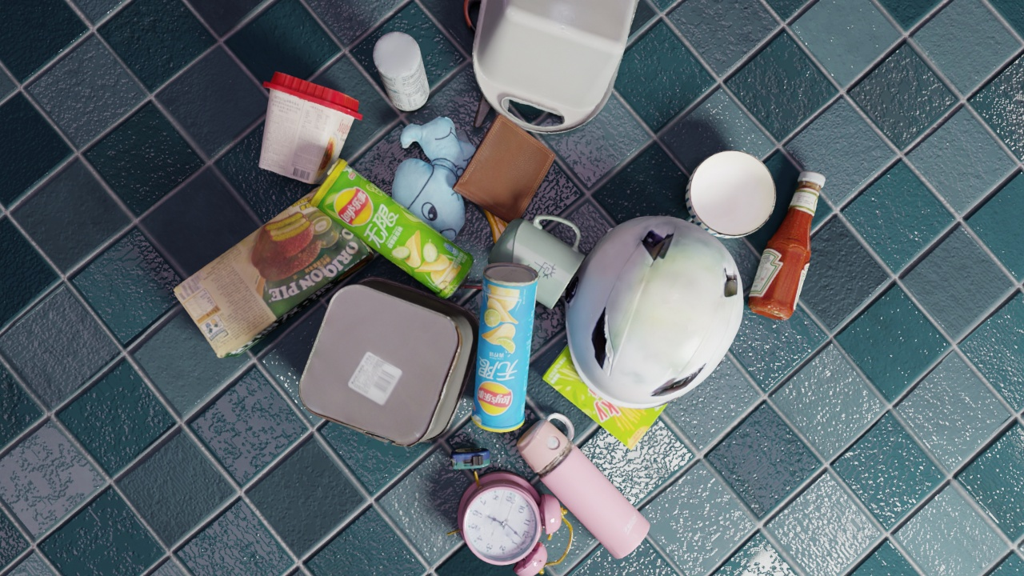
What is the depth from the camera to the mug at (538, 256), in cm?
96.0
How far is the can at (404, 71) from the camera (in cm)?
95.8
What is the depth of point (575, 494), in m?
0.944
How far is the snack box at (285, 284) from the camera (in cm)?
98.0
